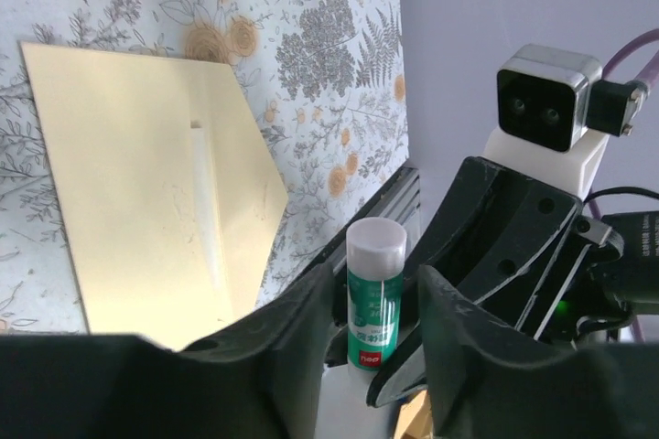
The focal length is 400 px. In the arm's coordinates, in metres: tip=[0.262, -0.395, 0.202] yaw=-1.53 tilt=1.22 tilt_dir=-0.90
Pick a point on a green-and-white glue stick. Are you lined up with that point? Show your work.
Green-and-white glue stick: at (375, 235)
Where the gripper would land if lowered straight down: (79, 217)
Error right in the picture ~ -0.009 m (as if seen from straight overhead; perspective puts the point's pixel right of the landing spot)
Error up in the picture ~ 0.018 m (as if seen from straight overhead; perspective puts the point's pixel below the landing spot)
Picture right, in the arm's axes = (cos(yaw), sin(yaw)) = (cos(-1.53), sin(-1.53)) = (0.041, -0.999)
Picture up, in the arm's axes = (-sin(yaw), cos(yaw)) = (0.999, 0.041)
Move = error right * picture right + error up * picture up = -0.009 * (0.041, -0.999) + 0.018 * (0.999, 0.041) = (0.018, 0.010) m
Target = tip + move = (0.262, -0.395) + (0.018, 0.010) = (0.280, -0.385) m
Distance to move = sqrt(0.018**2 + 0.010**2) = 0.021 m
Lined up (within 0.02 m)? 0.021 >= 0.02, so no
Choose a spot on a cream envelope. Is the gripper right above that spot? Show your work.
Cream envelope: at (170, 189)
Where the gripper would land if lowered straight down: (79, 217)
Error right in the picture ~ 0.059 m
Error up in the picture ~ 0.006 m
Picture right, in the arm's axes = (cos(yaw), sin(yaw)) = (cos(-1.53), sin(-1.53)) = (0.041, -0.999)
Picture up, in the arm's axes = (-sin(yaw), cos(yaw)) = (0.999, 0.041)
Move = error right * picture right + error up * picture up = 0.059 * (0.041, -0.999) + 0.006 * (0.999, 0.041) = (0.008, -0.059) m
Target = tip + move = (0.262, -0.395) + (0.008, -0.059) = (0.270, -0.454) m
Distance to move = sqrt(0.008**2 + (-0.059)**2) = 0.060 m
Lined up (within 0.02 m)? 0.060 >= 0.02, so no
